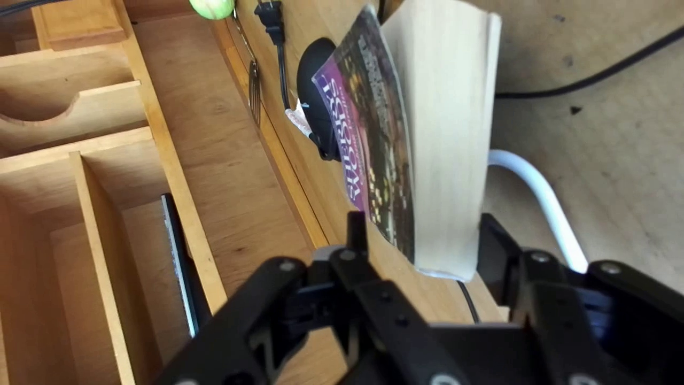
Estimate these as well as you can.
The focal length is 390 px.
**Question:** Compare the depth of point (580, 116) and point (524, 231); which is closer to the camera?
**Answer:** Point (580, 116)

**Question:** Find the distance between point (580, 116) and point (524, 231).
**Answer:** Around 0.069 m

**Question:** Report the depth value at point (476, 279).
**Answer:** Around 0.252 m

**Question:** Work out how far point (660, 163) is from point (468, 296).
**Answer:** Around 0.156 m

**Question:** Between point (434, 99) and point (468, 296), which is nearer the lens?
**Answer:** Point (434, 99)

**Question:** Point (660, 163) — depth?
**Answer:** Around 0.133 m

**Question:** Estimate the camera's range to point (422, 77).
**Answer:** Around 0.138 m

**Question:** How far apart are point (434, 99) and point (476, 279) in real space, point to point?
**Answer:** Around 0.152 m

